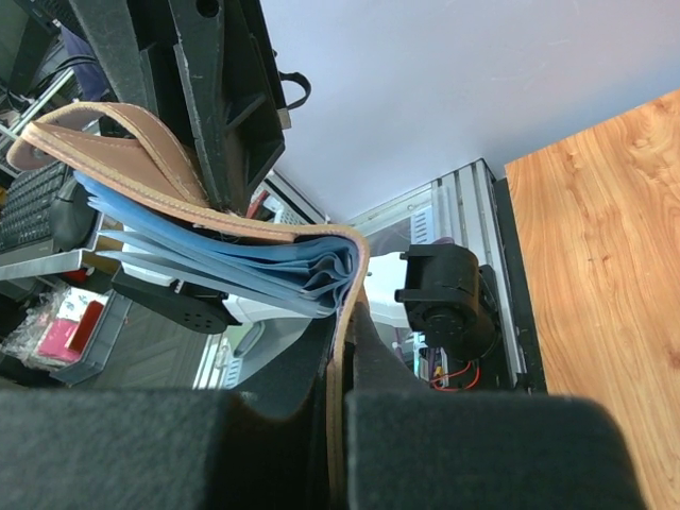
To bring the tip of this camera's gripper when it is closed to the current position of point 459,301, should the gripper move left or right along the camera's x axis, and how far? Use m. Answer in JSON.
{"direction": "right", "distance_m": 0.106}

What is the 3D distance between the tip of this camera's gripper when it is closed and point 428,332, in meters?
0.31

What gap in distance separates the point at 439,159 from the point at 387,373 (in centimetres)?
66.0

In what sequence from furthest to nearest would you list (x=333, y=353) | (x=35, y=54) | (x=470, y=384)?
(x=35, y=54)
(x=470, y=384)
(x=333, y=353)

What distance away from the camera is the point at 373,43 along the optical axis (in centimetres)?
58.0

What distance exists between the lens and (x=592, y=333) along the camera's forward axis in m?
0.44

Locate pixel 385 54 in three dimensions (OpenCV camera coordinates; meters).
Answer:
(0.060, -0.261, 0.590)

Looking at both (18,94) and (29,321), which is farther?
(29,321)

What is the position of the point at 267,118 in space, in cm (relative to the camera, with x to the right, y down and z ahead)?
(-3.1, -5.9, 20.0)

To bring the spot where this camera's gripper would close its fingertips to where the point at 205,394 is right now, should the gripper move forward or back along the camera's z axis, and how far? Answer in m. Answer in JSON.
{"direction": "back", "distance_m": 0.115}

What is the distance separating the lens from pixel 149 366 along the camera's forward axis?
2790mm

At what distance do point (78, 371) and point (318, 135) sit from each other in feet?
10.56

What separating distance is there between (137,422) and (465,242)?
2.035ft

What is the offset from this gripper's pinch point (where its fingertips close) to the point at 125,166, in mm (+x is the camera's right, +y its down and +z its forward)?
(-55, -41, -34)

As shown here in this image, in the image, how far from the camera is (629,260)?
459 mm

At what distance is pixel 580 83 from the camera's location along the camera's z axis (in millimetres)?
585

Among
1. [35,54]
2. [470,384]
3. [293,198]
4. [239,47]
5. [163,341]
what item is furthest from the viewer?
[163,341]

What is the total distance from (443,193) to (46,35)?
0.53 meters

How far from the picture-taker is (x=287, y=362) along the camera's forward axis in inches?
3.71

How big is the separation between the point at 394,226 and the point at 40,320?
3423mm

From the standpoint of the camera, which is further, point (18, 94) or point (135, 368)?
point (135, 368)

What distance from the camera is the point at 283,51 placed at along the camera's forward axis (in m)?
0.60

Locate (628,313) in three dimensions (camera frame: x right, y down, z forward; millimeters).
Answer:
(283, 58, 430)

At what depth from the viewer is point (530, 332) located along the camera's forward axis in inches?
19.41

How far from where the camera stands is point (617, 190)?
1.688 feet

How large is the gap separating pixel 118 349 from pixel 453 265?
3.31 meters
